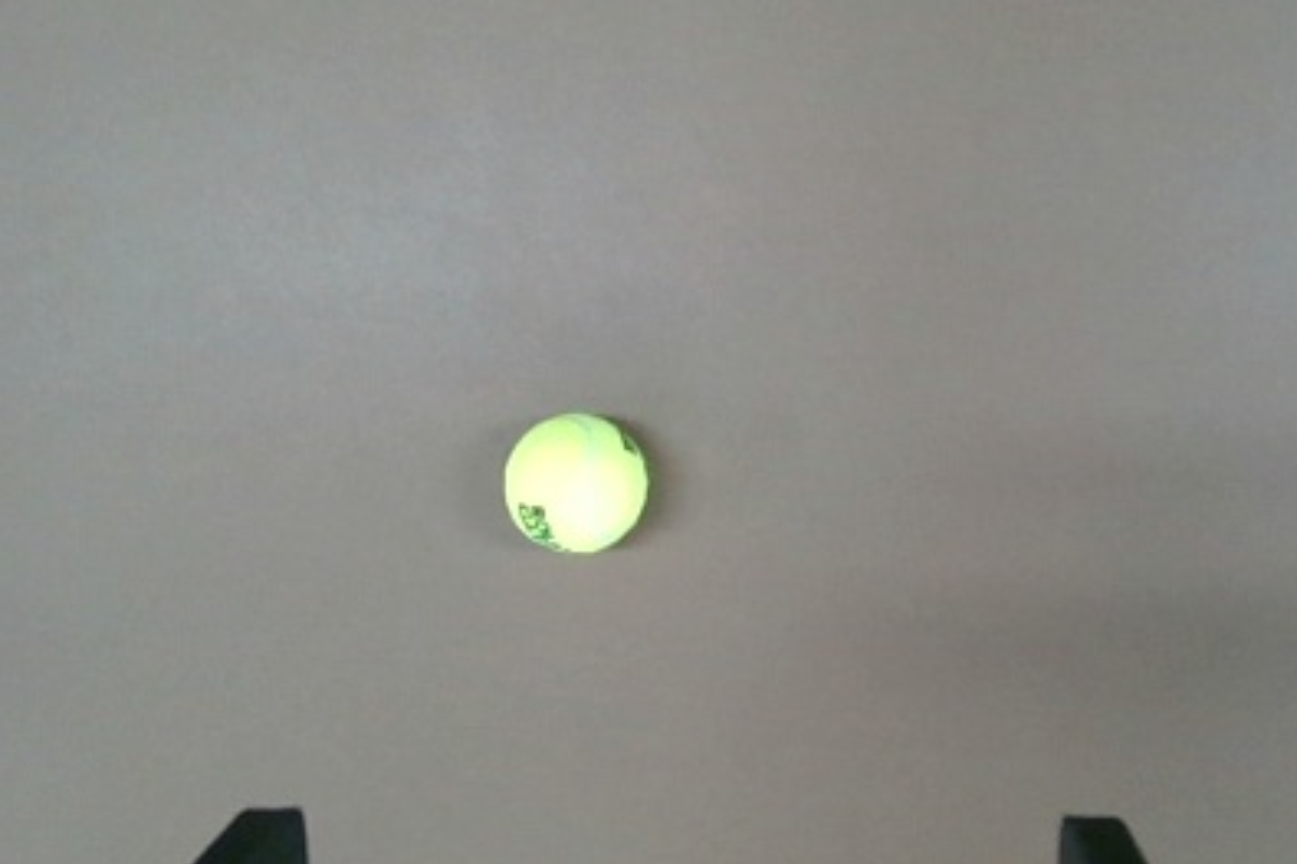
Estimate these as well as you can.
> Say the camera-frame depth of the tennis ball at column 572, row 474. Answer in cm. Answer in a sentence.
The camera is separated from the tennis ball at column 572, row 474 by 59.2 centimetres.
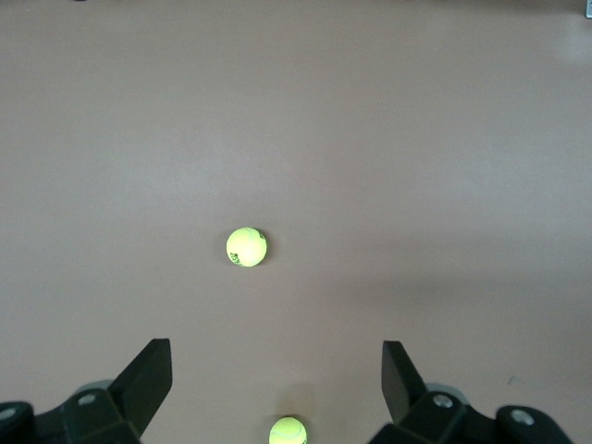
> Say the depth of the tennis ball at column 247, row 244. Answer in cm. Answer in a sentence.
The camera is separated from the tennis ball at column 247, row 244 by 59.3 centimetres.
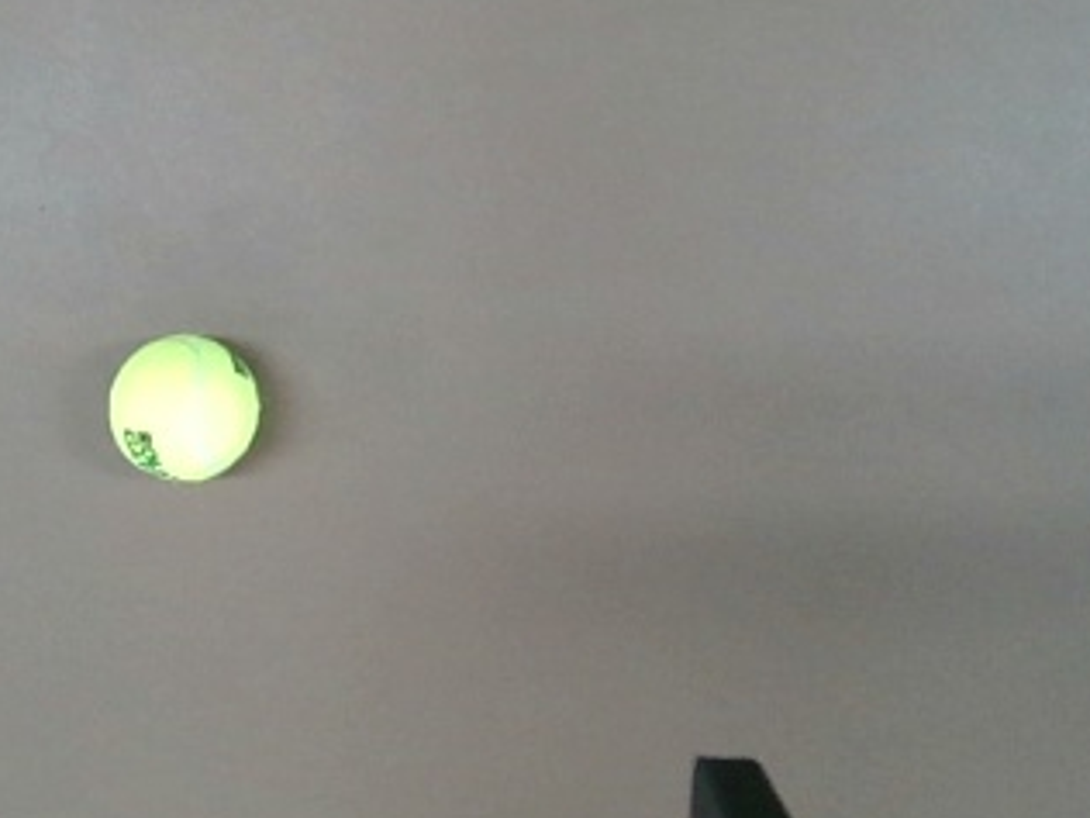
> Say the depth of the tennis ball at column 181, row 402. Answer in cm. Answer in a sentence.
The camera is separated from the tennis ball at column 181, row 402 by 59.2 centimetres.
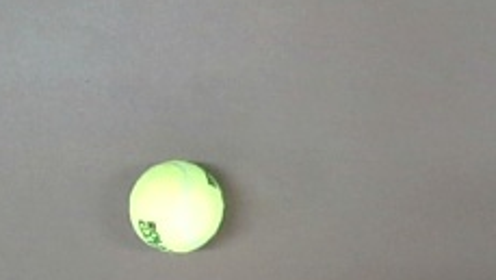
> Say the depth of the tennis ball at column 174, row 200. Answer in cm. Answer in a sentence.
The camera is separated from the tennis ball at column 174, row 200 by 59.2 centimetres.
